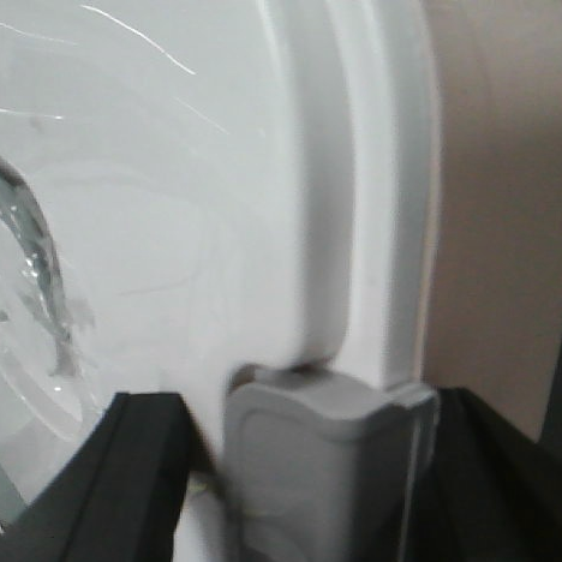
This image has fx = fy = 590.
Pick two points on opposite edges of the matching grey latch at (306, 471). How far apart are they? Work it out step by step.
True span ≈ 3.4 cm
Edges: (222, 471), (424, 471)
Span in the image = 424 - 222 = 202 px
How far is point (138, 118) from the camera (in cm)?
10.5
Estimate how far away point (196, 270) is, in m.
0.106
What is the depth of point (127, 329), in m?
0.137
